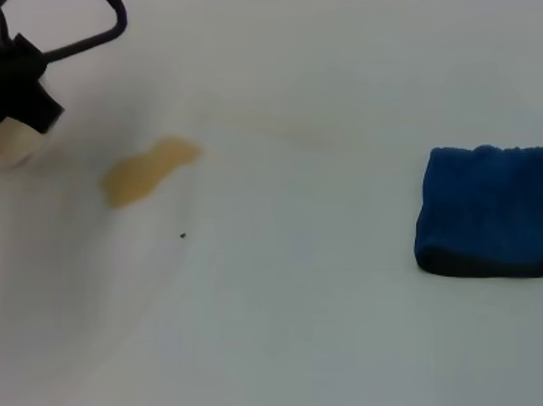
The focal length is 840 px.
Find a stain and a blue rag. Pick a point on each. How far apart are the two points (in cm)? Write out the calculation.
Stain: at (130, 182), depth ≈ 62.4 cm
Blue rag: at (506, 214), depth ≈ 58.3 cm
Gap across the image ≈ 27.5 cm
Depth gap = 62.4 − 58.3 = 4.1 cm
Distance = √(gap across the image² + depth gap²) = √(27.5² + 4.1²) = 27.8 cm
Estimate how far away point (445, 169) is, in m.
0.604
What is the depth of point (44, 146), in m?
0.646
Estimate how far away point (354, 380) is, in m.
0.529
